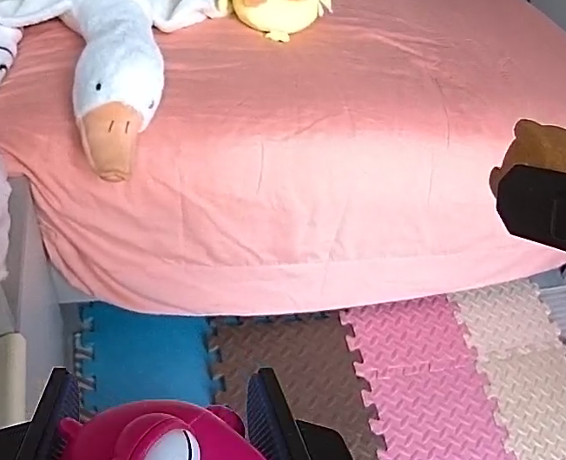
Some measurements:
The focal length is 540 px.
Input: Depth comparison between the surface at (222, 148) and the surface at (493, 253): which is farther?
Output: The surface at (493, 253)
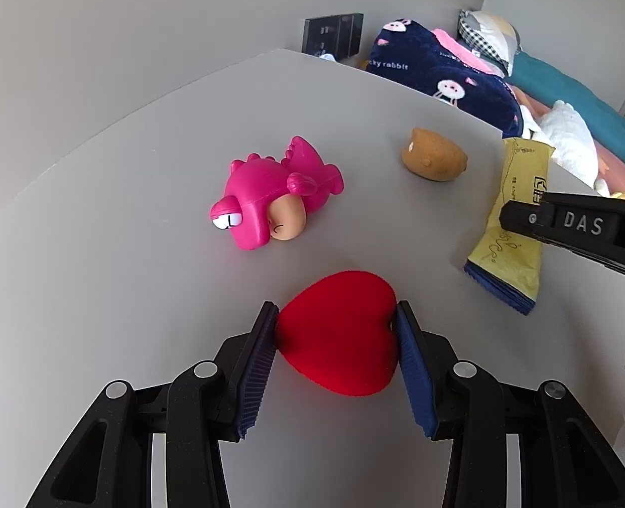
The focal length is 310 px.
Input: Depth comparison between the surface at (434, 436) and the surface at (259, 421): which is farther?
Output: The surface at (259, 421)
